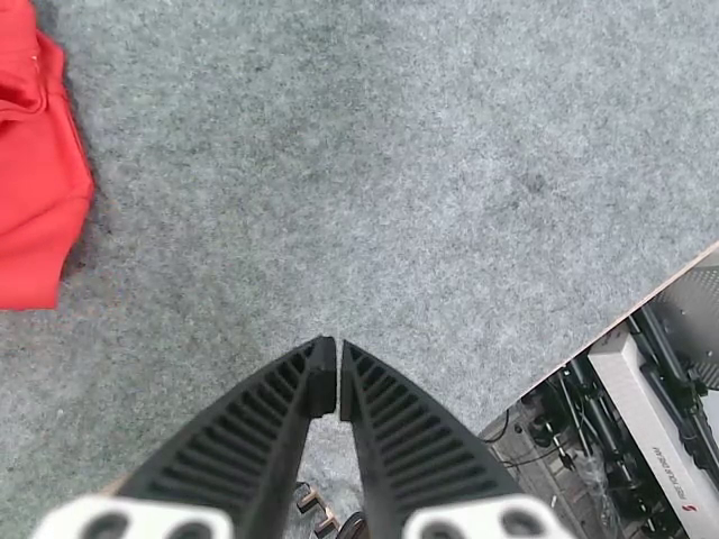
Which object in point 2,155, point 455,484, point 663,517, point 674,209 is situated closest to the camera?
point 455,484

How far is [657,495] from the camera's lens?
1054 millimetres

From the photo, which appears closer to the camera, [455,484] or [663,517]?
[455,484]

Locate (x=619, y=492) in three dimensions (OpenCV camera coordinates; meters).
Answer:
(0.522, 0.467, 1.066)

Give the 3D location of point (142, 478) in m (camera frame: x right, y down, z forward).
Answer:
(-0.035, 0.032, 0.079)

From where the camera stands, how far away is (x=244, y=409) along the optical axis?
0.10 metres

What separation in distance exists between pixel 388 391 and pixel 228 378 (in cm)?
16.6

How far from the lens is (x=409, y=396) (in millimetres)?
108

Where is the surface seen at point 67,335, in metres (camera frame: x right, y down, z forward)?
(-0.141, 0.030, 0.236)

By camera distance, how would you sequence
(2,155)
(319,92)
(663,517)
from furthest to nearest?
1. (663,517)
2. (319,92)
3. (2,155)

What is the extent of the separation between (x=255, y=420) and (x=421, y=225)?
0.20m

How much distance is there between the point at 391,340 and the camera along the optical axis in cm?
27.6

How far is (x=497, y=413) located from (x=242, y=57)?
23.7 cm

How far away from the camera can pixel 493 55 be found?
295 mm

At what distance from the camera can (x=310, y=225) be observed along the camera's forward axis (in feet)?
0.87

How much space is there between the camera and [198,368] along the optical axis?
251 millimetres

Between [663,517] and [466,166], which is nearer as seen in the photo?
[466,166]

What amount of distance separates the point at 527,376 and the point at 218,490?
0.25 meters

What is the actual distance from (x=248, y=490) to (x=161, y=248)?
0.623 feet

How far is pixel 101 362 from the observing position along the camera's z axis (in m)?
0.24

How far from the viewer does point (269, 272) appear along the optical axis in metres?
0.26

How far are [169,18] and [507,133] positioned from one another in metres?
0.19
